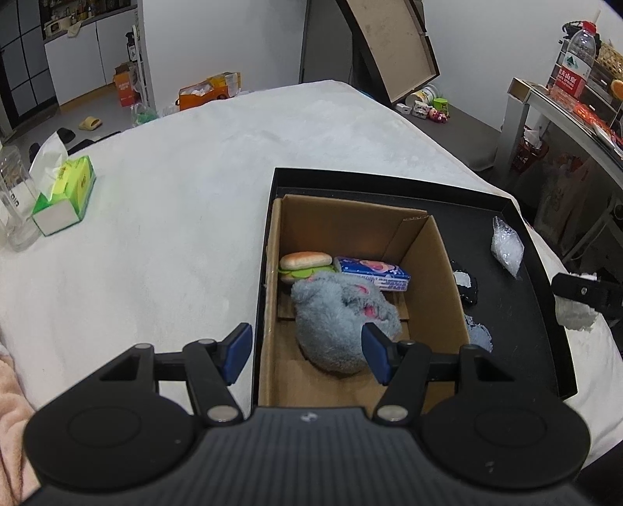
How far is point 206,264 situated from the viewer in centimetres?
33.1

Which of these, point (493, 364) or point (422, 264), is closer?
point (493, 364)

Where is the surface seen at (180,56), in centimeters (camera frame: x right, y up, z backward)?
(-63.3, 101.6, -108.2)

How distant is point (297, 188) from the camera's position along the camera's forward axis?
41.4cm

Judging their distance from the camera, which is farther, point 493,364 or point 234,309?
point 234,309

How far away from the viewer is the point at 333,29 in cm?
116.7

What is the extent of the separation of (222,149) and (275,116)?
160 mm

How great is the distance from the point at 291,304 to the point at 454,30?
3.643ft

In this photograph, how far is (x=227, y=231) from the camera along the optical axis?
36.6 cm

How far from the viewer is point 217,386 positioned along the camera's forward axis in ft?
0.230

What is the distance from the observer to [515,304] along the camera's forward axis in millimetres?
332

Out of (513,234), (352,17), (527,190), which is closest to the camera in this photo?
(513,234)

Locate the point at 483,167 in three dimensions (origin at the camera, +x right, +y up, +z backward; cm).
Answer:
(44.4, 23.0, -60.3)

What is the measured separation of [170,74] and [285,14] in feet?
2.356

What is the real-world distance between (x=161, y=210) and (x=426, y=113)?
0.749m

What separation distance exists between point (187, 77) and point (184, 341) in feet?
4.793

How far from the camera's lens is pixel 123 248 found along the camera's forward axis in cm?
33.9

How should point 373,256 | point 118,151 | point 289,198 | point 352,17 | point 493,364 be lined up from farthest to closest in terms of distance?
point 352,17
point 118,151
point 373,256
point 289,198
point 493,364

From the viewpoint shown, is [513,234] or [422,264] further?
[513,234]

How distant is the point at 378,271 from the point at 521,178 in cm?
88.7

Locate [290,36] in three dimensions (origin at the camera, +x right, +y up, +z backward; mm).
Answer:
(-95, 1293, -1313)

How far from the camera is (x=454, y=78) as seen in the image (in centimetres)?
81.4

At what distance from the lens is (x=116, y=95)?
5.356 feet
